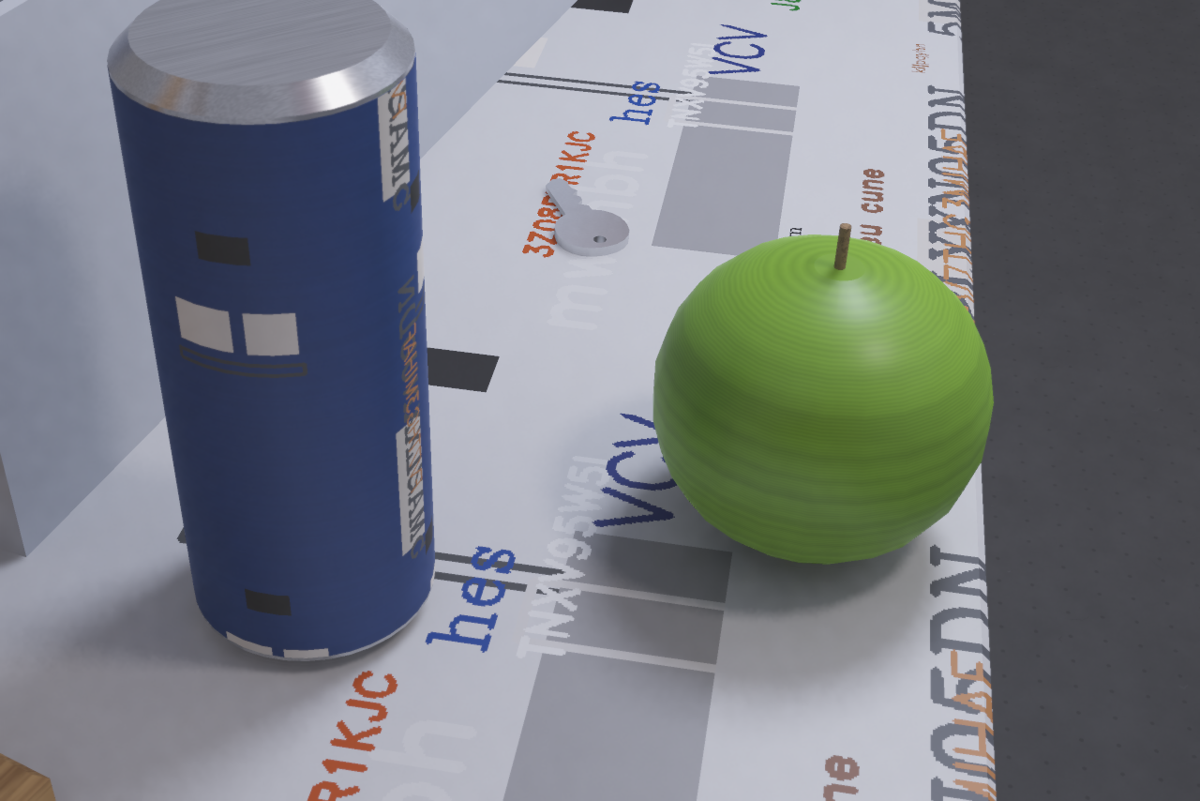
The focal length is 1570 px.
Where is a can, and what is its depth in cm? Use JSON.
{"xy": [286, 309], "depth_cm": 27.8}
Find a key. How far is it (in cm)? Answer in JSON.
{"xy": [585, 224], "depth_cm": 48.0}
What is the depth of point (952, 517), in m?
0.382
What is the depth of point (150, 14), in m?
0.277
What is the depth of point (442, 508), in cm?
37.7
